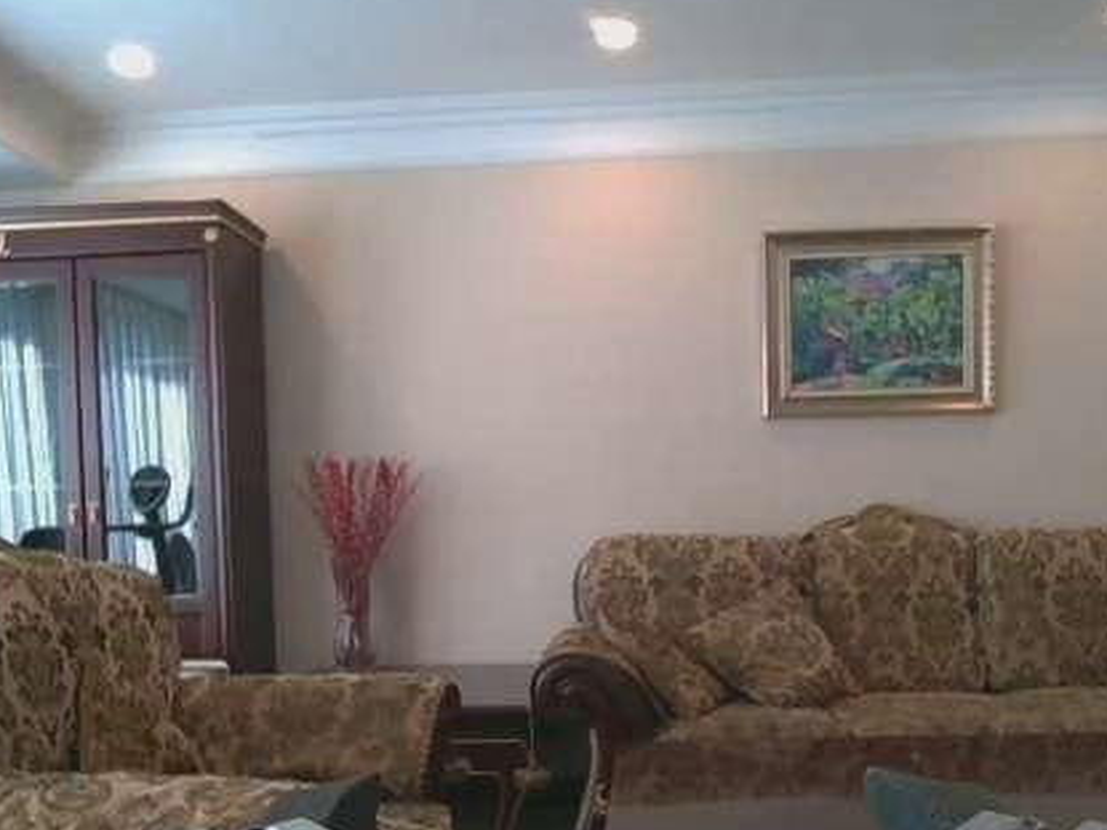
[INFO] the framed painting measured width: 767 millimeters
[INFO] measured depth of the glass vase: 3597 millimeters
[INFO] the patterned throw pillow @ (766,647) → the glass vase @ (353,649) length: 1402 millimeters
